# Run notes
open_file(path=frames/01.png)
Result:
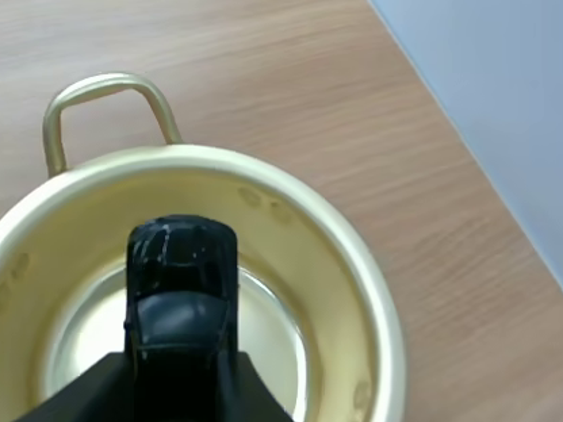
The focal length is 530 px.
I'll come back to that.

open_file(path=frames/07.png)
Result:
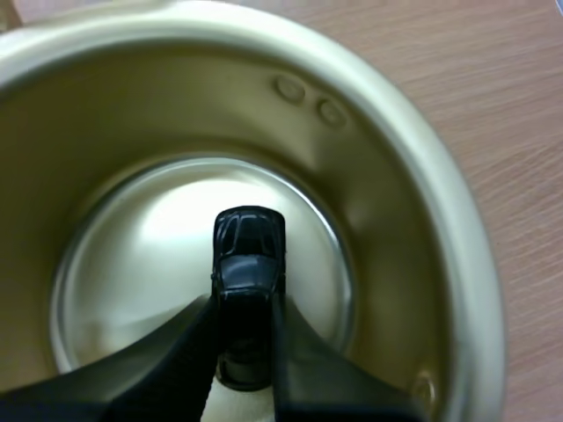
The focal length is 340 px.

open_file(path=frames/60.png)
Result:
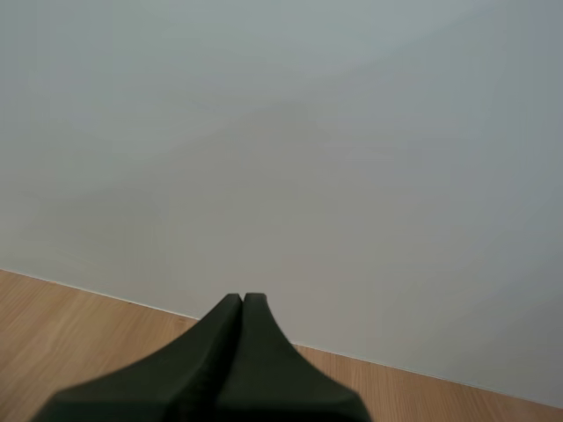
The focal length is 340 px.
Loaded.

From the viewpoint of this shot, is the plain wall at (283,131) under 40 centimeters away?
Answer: yes
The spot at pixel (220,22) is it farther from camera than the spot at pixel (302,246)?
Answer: no
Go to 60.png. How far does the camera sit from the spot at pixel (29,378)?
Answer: 32.5 centimeters
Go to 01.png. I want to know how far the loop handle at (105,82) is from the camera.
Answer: 21.3 centimeters
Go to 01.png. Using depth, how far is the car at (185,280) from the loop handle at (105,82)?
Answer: 13.1 centimeters
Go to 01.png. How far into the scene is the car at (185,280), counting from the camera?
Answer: 11.4 centimeters
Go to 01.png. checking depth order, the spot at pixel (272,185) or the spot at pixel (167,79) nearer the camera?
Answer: the spot at pixel (272,185)
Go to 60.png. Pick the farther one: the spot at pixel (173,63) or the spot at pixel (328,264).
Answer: the spot at pixel (328,264)
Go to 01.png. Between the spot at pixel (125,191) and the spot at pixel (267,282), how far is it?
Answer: 8.5 centimeters
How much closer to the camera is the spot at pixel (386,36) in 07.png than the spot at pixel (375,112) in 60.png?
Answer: 9.5 centimeters
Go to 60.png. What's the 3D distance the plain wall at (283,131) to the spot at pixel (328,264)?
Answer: 14.6 centimeters
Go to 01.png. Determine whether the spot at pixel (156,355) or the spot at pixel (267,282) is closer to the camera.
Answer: the spot at pixel (156,355)
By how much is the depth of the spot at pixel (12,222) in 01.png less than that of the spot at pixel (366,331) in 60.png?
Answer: 20.8 centimeters
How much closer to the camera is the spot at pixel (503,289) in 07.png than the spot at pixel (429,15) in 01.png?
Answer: 18.9 centimeters
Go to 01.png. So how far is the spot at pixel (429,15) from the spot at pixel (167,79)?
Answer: 16.9 centimeters
